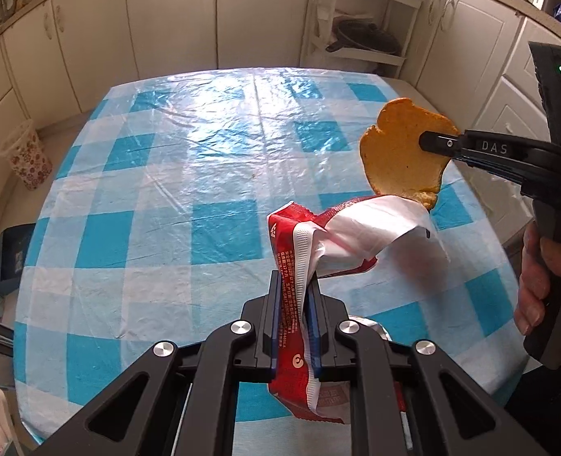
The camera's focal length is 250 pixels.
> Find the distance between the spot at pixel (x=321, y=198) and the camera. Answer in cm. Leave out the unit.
21.4
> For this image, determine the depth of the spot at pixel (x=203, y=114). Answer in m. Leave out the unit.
0.271
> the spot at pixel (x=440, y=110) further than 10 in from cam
Yes
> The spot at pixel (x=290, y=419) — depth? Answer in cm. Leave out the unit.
12.0
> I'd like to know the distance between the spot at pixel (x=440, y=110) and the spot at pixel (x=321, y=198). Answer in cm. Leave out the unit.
78.9
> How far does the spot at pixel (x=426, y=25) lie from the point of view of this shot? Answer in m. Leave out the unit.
0.563
